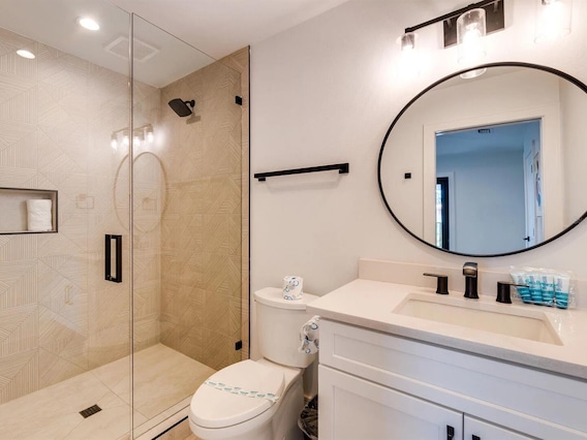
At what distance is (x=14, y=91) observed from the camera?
1657mm

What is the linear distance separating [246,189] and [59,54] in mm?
1535

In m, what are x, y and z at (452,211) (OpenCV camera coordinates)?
(0.72, -0.04, 1.33)

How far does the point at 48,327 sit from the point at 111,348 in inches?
16.8

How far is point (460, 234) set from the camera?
4.28 ft

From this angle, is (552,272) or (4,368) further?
(4,368)

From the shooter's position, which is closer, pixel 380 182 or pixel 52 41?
pixel 380 182

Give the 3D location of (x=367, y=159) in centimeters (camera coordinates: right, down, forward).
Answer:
(39, -32, 154)

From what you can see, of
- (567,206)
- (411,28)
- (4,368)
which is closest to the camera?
(567,206)

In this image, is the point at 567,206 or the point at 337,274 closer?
the point at 567,206

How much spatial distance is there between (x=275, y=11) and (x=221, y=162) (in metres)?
0.99

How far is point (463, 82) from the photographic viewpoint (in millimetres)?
1292

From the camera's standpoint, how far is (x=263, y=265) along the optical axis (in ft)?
6.33

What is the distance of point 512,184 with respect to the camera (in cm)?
123

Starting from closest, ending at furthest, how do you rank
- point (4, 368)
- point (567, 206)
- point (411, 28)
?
1. point (567, 206)
2. point (411, 28)
3. point (4, 368)

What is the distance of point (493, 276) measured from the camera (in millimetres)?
1230

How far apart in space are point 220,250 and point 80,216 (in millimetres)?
1028

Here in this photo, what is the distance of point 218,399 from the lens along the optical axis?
1.19m

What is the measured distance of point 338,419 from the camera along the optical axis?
3.42 ft

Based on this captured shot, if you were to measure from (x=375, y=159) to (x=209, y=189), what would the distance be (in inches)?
46.5

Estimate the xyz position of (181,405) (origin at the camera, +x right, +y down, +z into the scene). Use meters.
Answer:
(-0.69, 1.13, 1.70)

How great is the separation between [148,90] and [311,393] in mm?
2226

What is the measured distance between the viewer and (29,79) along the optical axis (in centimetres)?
172
